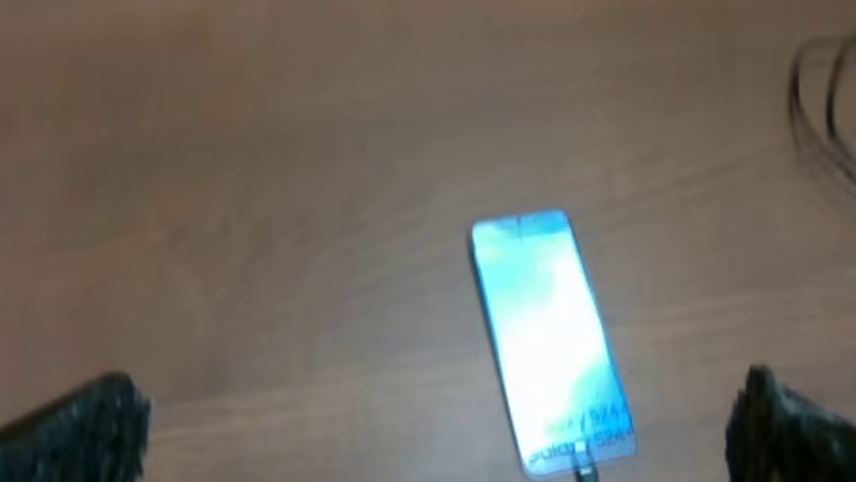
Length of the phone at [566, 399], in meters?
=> 0.171 meters
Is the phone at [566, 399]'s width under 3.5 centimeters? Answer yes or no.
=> No
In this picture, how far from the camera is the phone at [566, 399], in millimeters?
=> 394 millimeters
